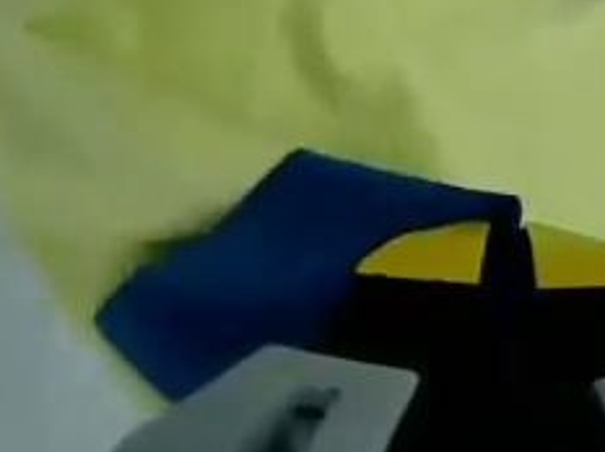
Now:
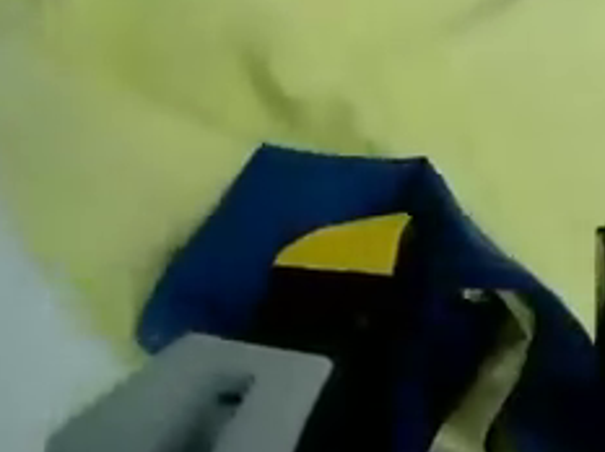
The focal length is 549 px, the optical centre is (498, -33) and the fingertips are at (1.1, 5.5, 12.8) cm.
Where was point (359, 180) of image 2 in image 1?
[421, 193]
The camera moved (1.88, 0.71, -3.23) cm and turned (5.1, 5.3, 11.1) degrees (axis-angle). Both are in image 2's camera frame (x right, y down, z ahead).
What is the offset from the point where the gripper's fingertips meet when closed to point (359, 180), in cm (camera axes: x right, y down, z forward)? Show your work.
In image 1: (421, 193)
Lens distortion: noticeable, but triangulation still works here
Corrected for the turn = (421, 193) rotated by (-5.1, -5.3, -11.1) degrees = (417, 272)
Shift in y = 272 − 180 = 92 px
Pixels from centre = 272 − (-33) = 305 px
Depth = (focal length × move down − pixels from centre × move ahead) / shift = (549 × 0.71 − 305 × (-3.23)) / 92 = (389.79 − (-985.15)) / 92 = 1374.94 / 92 = 14.9 cm
Right of the camera ≈ -4.1 cm
Down from the camera ≈ 6.3 cm
Offset = (right, down, depth) − fingertips = (-4.1, 6.3, 14.9) − (1.1, 5.5, 12.8) = (-5.2, 0.8, 2.1) cm
Between the fingers? no
